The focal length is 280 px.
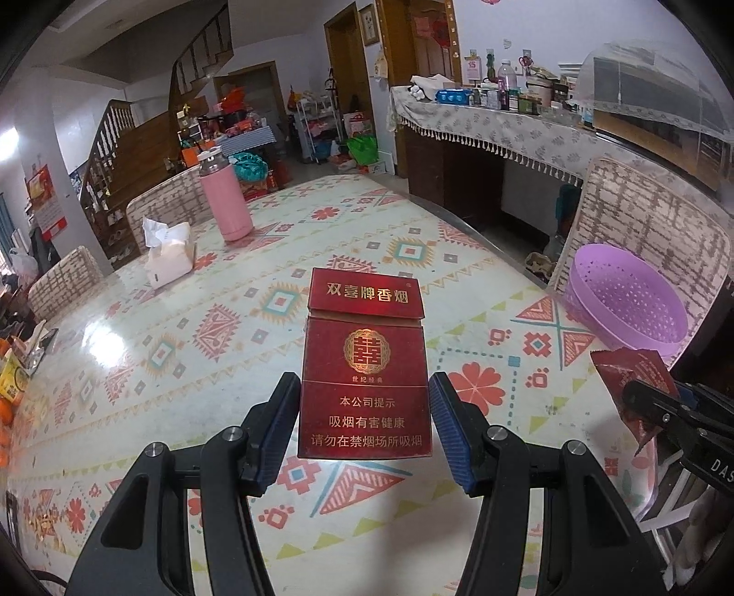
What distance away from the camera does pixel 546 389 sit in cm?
20.7

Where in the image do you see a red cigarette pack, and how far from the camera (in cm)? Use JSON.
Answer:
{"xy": [364, 366], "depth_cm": 11.7}

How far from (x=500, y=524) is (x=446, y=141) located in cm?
158.3

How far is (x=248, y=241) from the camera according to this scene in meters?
0.49

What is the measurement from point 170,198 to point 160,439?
0.89 meters

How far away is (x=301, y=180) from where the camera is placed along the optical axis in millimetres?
3152

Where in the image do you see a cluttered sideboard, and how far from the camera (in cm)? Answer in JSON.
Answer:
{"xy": [495, 114], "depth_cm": 87.3}

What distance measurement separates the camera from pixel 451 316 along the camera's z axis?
0.946 ft

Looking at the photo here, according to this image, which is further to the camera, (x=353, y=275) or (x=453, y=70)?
(x=453, y=70)

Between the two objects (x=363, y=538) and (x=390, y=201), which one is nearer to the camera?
(x=363, y=538)

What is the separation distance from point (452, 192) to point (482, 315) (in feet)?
4.72

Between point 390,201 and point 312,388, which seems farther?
point 390,201

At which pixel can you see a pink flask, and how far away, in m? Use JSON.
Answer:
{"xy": [224, 200], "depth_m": 0.444}

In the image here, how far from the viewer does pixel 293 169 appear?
359.9 centimetres

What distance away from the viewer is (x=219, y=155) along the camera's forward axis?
1.321 feet

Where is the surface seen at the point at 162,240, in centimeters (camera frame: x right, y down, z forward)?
(-37.8, -12.0, 41.7)

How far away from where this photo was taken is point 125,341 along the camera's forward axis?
0.34m

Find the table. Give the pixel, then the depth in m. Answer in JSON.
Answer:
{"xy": [229, 329], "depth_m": 0.320}

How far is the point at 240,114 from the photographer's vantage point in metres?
2.39

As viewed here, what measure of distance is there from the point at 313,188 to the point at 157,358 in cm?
51.9

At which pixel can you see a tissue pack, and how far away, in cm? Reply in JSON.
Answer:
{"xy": [166, 254], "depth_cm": 40.4}

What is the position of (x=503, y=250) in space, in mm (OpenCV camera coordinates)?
(868, -346, 1604)
